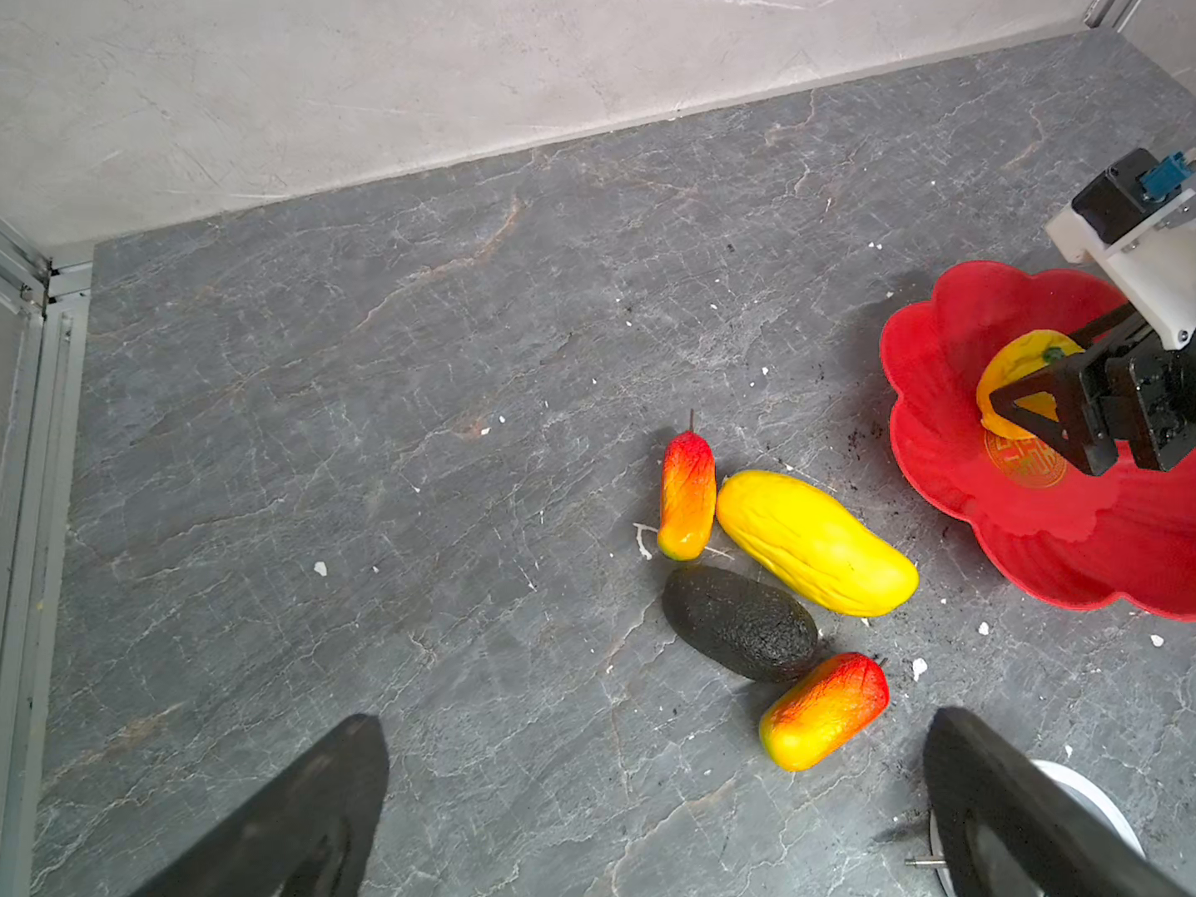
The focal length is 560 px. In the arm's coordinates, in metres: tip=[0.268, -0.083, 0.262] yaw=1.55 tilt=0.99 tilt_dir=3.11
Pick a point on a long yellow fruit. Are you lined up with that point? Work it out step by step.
Long yellow fruit: pixel (788, 525)
Spot straight below the gripper: (645, 774)
Error right in the picture ~ 0.087 m
Error up in the picture ~ 0.124 m
Picture right, in the arm's axes = (cos(yaw), sin(yaw)) = (cos(1.55), sin(1.55)) = (0.021, 1.000)
Picture up, in the arm's axes = (-sin(yaw), cos(yaw)) = (-1.000, 0.021)
Move = error right * picture right + error up * picture up = 0.087 * (0.021, 1.000) + 0.124 * (-1.000, 0.021) = (-0.122, 0.090) m
Target = tip + move = (0.268, -0.083) + (-0.122, 0.090) = (0.146, 0.007) m
Distance to move = sqrt((-0.122)**2 + 0.090**2) = 0.152 m
Lined up (within 0.02 m)? 0.152 >= 0.02, so no
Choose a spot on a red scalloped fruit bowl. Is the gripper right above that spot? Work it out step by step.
Red scalloped fruit bowl: pixel (1138, 535)
Spot straight below the gripper: (645, 774)
Error right in the picture ~ 0.327 m
Error up in the picture ~ 0.126 m
Picture right, in the arm's axes = (cos(yaw), sin(yaw)) = (cos(1.55), sin(1.55)) = (0.021, 1.000)
Picture up, in the arm's axes = (-sin(yaw), cos(yaw)) = (-1.000, 0.021)
Move = error right * picture right + error up * picture up = 0.327 * (0.021, 1.000) + 0.126 * (-1.000, 0.021) = (-0.119, 0.330) m
Target = tip + move = (0.268, -0.083) + (-0.119, 0.330) = (0.149, 0.247) m
Distance to move = sqrt((-0.119)**2 + 0.330**2) = 0.351 m
Lined up (within 0.02 m)? 0.351 >= 0.02, so no
